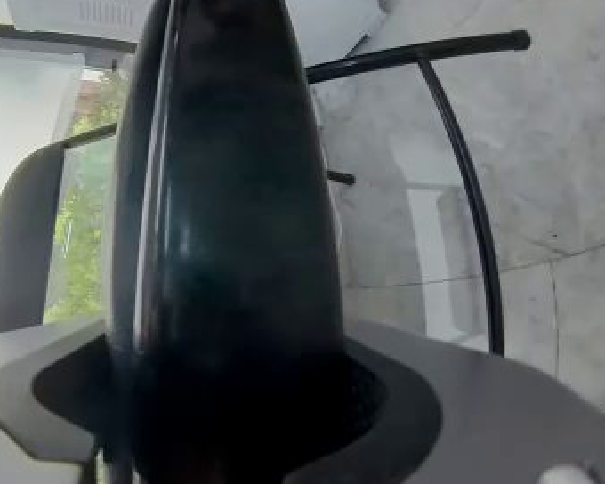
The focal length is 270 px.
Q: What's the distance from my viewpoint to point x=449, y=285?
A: ~45.7 cm
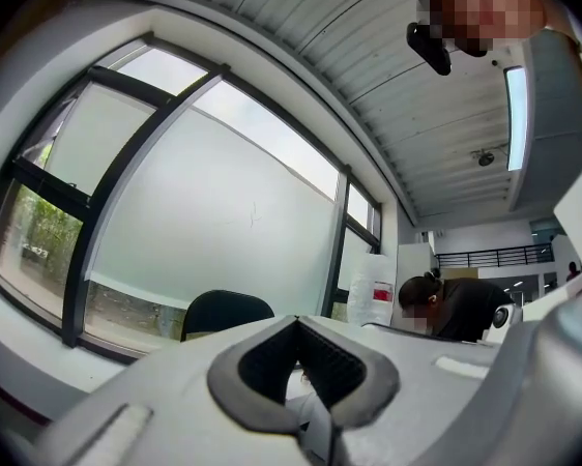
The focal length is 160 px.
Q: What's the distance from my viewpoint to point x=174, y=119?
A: ~75.4 cm
